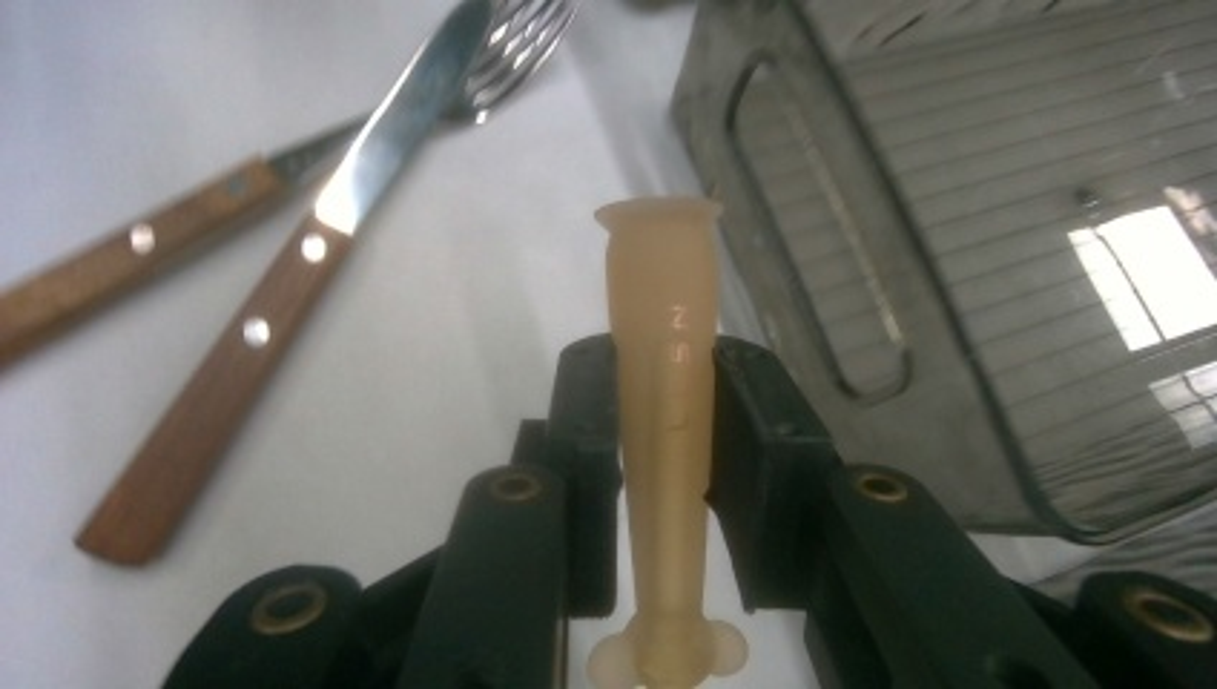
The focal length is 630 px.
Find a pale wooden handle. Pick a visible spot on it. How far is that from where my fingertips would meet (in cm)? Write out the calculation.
Where the fingertips would meet: pixel (657, 381), depth ≈ 11.2 cm
Pale wooden handle: pixel (127, 529), depth ≈ 14.5 cm
Forward = object depth - fingertip depth = 14.5 - 11.2 = 3.3 cm
Right of the fingertips ≈ -12.1 cm
Down from the fingertips ≈ 3.7 cm
Total distance = √(forward² + right² + down²) = √(3.3² + (-12.1)² + 3.7²) = 13.1 cm
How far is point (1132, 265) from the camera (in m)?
0.208
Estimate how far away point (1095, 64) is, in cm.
23.2
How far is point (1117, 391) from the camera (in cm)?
19.4
